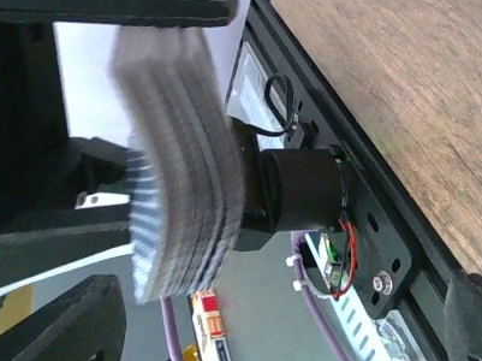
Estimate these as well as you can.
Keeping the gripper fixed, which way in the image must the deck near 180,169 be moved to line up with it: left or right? right
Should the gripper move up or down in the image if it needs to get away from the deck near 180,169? down
